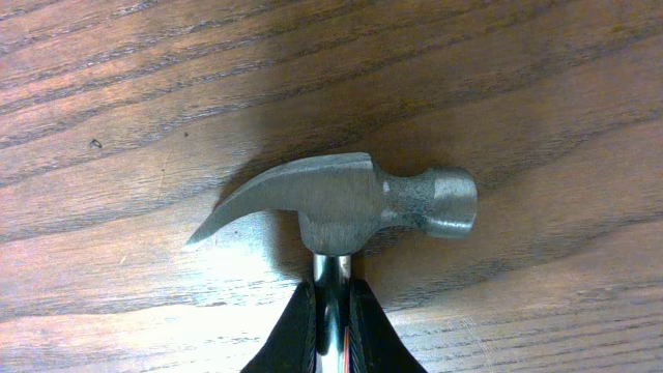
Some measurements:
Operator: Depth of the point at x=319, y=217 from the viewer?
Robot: The point at x=319, y=217 sits about 80 mm away.
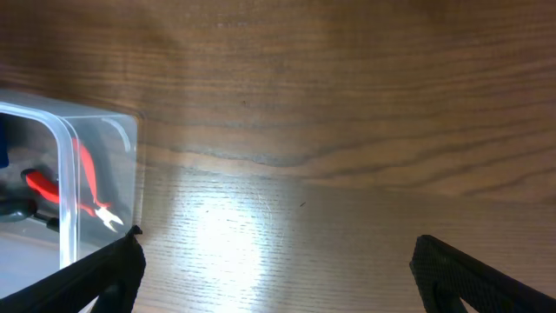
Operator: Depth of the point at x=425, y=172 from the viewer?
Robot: The point at x=425, y=172 sits about 248 mm away.
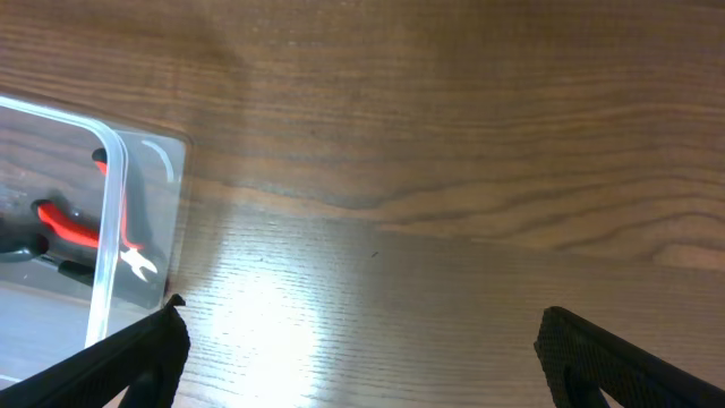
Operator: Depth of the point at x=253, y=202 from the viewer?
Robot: The point at x=253, y=202 sits about 298 mm away.
